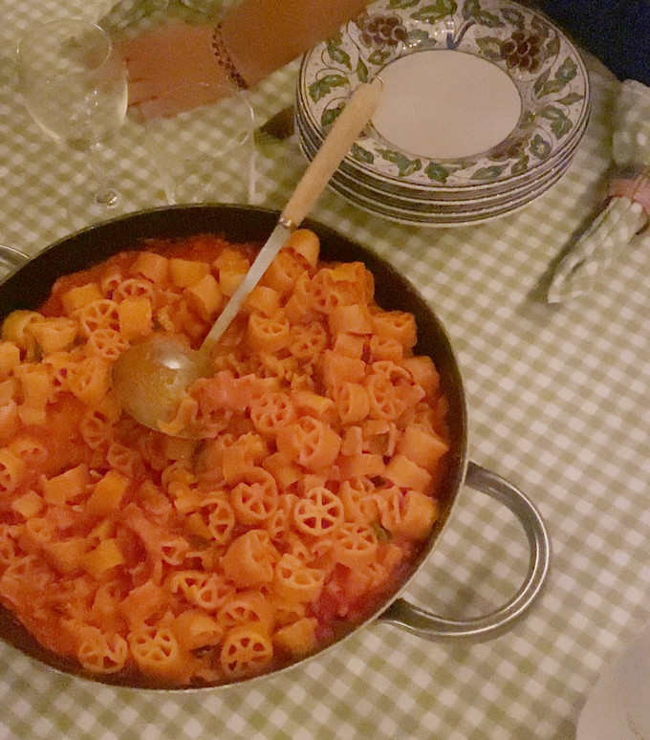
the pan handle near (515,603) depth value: 66.5 cm
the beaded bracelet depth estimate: 96.1 cm
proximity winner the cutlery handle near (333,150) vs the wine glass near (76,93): The cutlery handle
